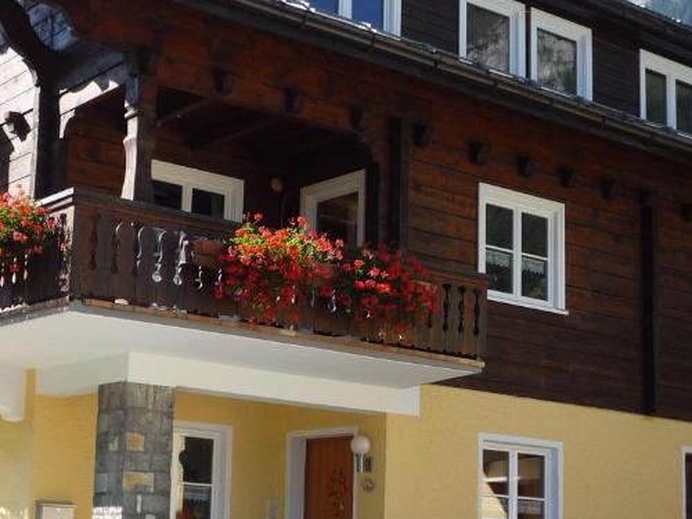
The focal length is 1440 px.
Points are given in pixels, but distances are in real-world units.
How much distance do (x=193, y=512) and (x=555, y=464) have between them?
14.2 ft

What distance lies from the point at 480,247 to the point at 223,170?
3106mm

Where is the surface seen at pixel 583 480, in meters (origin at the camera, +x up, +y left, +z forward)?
(-2.64, -2.82, 17.28)

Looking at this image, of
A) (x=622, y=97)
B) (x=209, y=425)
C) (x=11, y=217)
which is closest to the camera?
(x=11, y=217)

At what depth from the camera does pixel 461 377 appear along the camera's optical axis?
16078mm

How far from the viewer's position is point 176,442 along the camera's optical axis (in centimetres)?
1585

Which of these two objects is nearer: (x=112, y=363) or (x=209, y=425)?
(x=112, y=363)

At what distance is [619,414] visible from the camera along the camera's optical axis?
17.9 metres

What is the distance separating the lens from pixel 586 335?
17718 millimetres

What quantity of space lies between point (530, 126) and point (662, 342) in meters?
3.46

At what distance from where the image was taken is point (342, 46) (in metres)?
14.5

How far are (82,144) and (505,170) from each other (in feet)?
16.9

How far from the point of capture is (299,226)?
1515 centimetres

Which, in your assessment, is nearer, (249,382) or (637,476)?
(249,382)

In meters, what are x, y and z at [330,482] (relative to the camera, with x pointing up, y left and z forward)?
(-2.52, 0.18, 16.23)

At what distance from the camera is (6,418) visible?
48.7ft

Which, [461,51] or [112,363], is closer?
[112,363]

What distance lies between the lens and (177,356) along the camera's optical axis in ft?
45.0

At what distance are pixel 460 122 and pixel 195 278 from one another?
492 centimetres

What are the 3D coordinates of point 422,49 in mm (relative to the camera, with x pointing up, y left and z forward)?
(2178, -790, 15063)

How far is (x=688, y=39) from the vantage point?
21.2 metres

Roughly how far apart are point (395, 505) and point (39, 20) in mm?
6411

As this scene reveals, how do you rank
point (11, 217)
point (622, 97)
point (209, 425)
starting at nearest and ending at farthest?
1. point (11, 217)
2. point (209, 425)
3. point (622, 97)
